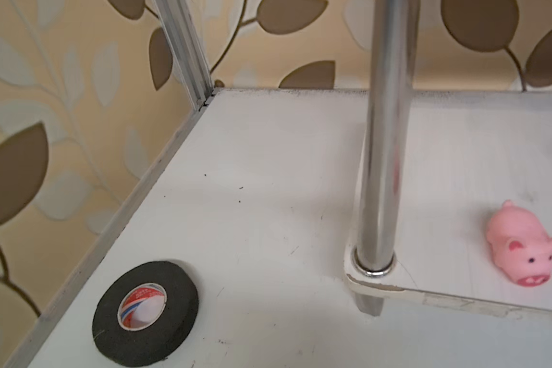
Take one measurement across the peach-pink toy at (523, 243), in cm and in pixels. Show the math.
True span ≈ 3.6 cm
Edges: (504, 271), (539, 221)
Span in pixels = √((539 - 504)² + (271 - 221)²) = 61 px
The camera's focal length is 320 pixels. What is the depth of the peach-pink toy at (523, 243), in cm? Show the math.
Distance from the camera = focal length · true span / span in pixels = 320 · 3.6 / 61 = 18.9 cm
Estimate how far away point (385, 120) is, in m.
0.152
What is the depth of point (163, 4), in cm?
48.0
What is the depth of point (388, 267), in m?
0.219
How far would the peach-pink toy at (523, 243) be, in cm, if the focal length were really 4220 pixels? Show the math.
Distance from the camera = focal length · true span / span in pixels = 4220 · 3.6 / 61 = 249.0 cm
